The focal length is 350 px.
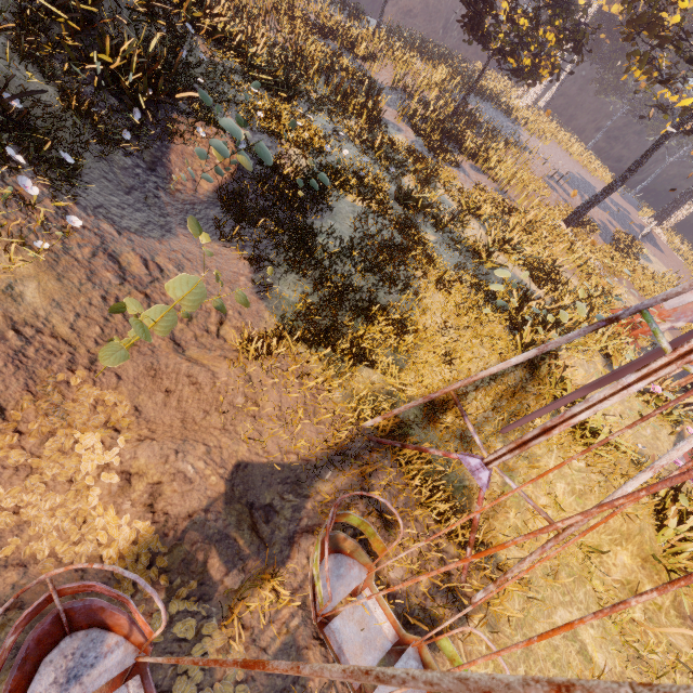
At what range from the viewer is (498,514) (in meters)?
6.58

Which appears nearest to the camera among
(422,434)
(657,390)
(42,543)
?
(42,543)

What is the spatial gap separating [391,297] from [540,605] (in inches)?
288

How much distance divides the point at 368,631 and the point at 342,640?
361 mm

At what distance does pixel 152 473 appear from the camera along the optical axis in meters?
4.51

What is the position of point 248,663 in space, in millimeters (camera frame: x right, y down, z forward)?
(-363, 1174, 1284)

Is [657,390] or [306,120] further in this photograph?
[306,120]

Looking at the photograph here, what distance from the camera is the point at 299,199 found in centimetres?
1059

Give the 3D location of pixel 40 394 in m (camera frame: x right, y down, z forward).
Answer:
(-4.04, 0.64, 4.57)

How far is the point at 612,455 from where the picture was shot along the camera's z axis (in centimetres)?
771

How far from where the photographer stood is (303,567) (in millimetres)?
4750

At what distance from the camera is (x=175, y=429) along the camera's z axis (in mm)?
5168

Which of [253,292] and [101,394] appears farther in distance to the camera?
[253,292]

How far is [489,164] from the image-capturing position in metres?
22.7

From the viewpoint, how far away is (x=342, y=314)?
8.61m

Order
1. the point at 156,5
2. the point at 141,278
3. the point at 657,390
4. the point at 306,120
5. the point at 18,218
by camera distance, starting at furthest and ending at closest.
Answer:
1. the point at 306,120
2. the point at 657,390
3. the point at 156,5
4. the point at 141,278
5. the point at 18,218

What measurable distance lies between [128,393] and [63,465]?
1223mm

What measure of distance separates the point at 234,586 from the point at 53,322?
4336mm

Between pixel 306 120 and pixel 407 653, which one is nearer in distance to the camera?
pixel 407 653

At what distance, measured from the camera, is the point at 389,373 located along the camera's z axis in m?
7.67

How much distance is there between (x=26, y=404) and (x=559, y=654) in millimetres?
8254

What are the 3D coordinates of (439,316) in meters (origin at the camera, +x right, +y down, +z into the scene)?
(2.67, -0.86, 10.00)

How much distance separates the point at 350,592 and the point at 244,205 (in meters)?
9.05
